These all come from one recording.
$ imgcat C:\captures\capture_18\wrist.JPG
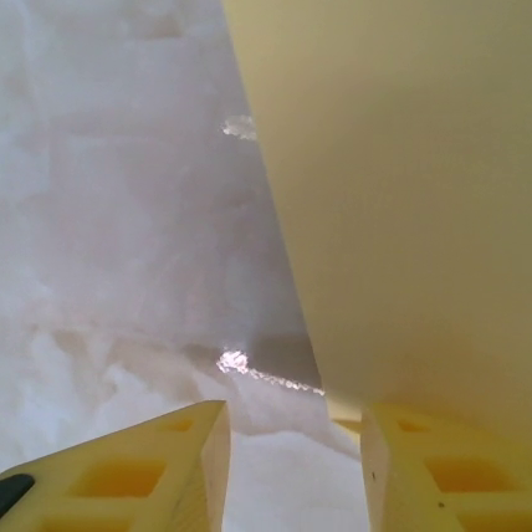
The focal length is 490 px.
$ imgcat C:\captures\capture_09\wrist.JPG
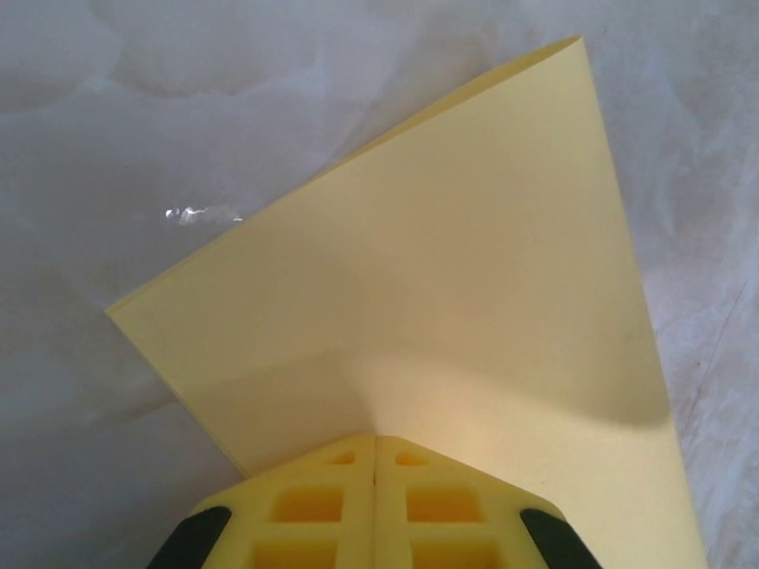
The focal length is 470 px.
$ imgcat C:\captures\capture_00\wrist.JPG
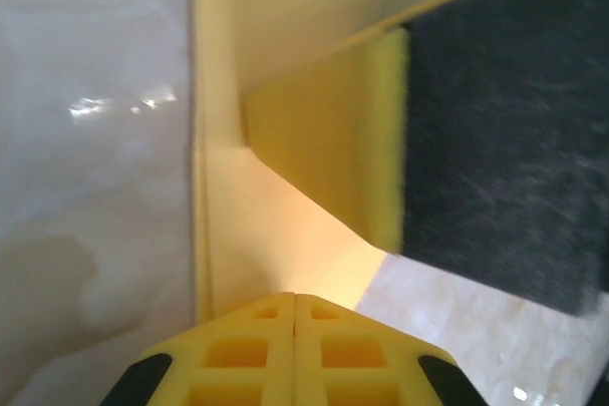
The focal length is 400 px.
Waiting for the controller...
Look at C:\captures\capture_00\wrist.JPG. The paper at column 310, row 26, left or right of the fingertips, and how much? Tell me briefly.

I'd say 0.3 cm right.

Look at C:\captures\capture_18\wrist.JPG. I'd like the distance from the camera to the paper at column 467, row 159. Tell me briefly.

Around 8.5 cm.

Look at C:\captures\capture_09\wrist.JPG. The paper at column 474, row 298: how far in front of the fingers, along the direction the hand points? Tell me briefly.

Estimated 1.7 cm.

